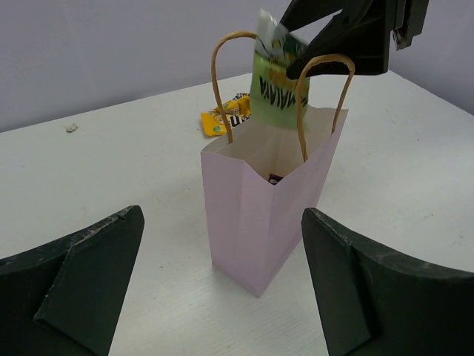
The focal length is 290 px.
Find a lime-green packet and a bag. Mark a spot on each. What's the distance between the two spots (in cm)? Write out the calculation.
Lime-green packet: pixel (277, 47), depth ≈ 25.0 cm
Bag: pixel (254, 215), depth ≈ 27.4 cm
Offset across the image ≈ 14.8 cm
Depth offset = 27.4 - 25.0 = 2.4 cm
Distance = √(offset across the image² + depth offset²) = √(14.8² + 2.4²) = 15.0 cm
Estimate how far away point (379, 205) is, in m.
0.484
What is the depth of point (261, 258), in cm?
31.1
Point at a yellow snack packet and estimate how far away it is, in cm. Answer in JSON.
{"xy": [235, 107], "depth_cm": 62.2}
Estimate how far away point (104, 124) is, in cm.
62.4
